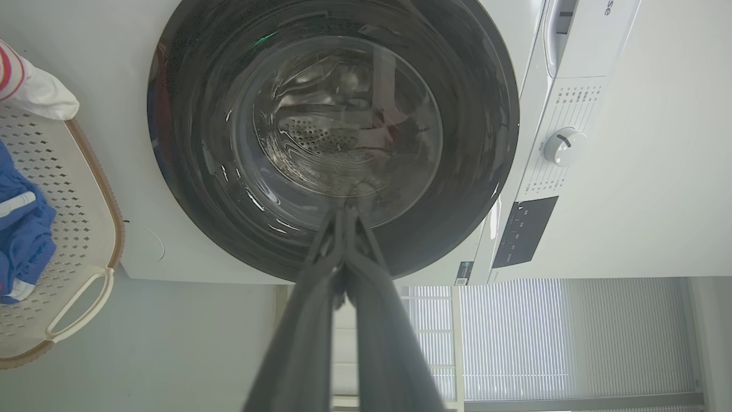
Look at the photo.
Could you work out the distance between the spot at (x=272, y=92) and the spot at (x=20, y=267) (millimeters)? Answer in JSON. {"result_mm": 401}
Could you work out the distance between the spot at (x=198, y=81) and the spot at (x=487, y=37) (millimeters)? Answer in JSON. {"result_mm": 346}
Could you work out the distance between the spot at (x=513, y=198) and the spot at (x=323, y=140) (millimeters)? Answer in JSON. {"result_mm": 321}
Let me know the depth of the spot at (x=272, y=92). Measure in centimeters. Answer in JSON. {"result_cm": 43.3}
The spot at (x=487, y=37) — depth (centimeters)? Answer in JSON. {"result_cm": 33.6}
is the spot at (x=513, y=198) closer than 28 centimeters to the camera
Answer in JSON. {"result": false}
